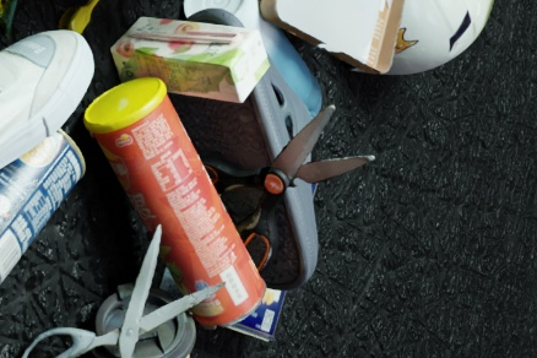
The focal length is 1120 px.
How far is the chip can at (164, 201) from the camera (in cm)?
93.8
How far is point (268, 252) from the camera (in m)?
1.099
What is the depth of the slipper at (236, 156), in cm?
101.3
